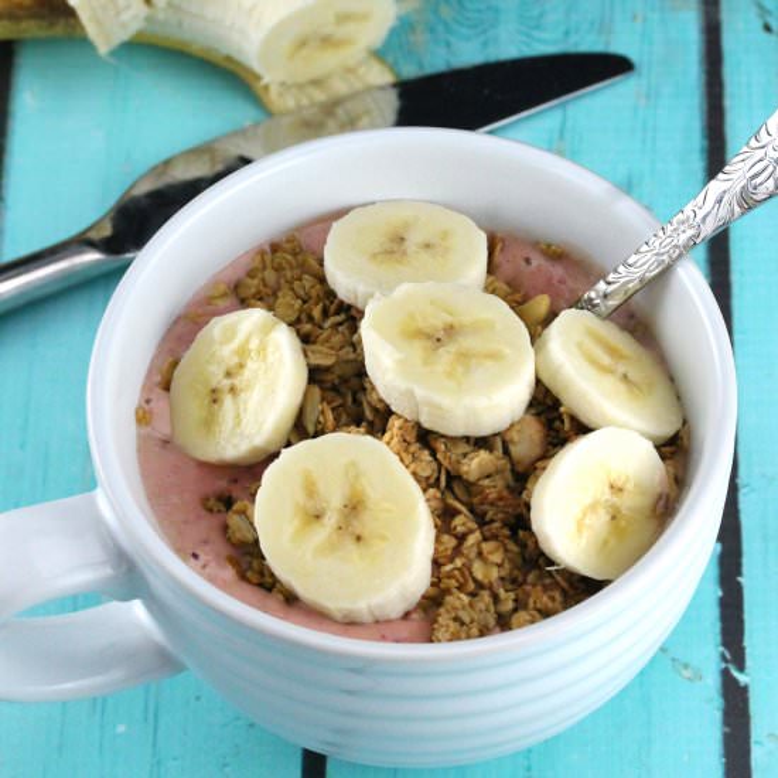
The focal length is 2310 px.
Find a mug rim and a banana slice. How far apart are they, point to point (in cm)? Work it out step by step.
Mug rim: at (381, 648), depth ≈ 37.8 cm
Banana slice: at (345, 528), depth ≈ 40.1 cm
Gap in the image plane ≈ 1.9 cm
Depth gap = 40.1 - 37.8 = 2.3 cm
Total distance = √(gap in the image plane² + depth gap²) = √(1.9² + 2.3²) = 3.0 cm
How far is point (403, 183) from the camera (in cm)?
45.4
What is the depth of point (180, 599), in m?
0.39
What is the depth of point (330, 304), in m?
0.44
